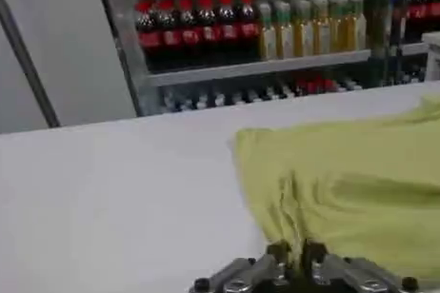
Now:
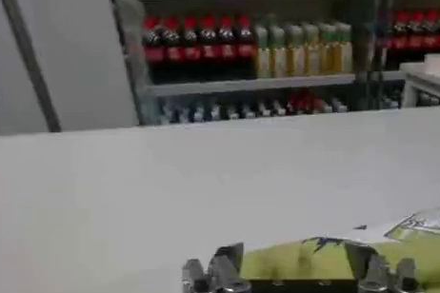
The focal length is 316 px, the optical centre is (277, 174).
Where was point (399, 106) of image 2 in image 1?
[421, 81]
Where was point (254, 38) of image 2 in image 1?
[257, 16]
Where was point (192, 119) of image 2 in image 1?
[195, 108]
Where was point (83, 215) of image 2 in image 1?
[44, 236]
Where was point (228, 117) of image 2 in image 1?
[233, 104]
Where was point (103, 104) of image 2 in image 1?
[103, 98]
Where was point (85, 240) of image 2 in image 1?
[40, 274]
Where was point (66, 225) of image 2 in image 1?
[18, 252]
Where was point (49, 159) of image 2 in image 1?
[17, 162]
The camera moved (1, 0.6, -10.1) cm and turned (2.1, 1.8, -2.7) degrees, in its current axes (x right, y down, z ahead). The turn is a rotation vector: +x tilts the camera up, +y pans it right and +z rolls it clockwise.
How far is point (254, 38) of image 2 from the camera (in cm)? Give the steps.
Match in image 1: (257, 16)
Lens distortion: small
Corrected for the turn = (257, 16) rotated by (-2.1, -1.8, 2.7) degrees = (255, 29)
Shift in y = 29 − 38 = -9 px, too small to triangulate
Estimated depth ≈ 128.4 cm
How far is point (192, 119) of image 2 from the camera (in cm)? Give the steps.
Match in image 1: (195, 108)
Lens distortion: small
Corrected for the turn = (195, 108) rotated by (-2.1, -1.8, 2.7) degrees = (188, 115)
Shift in x = 188 − 192 = -4 px, too small to triangulate
Estimated depth ≈ 137.3 cm
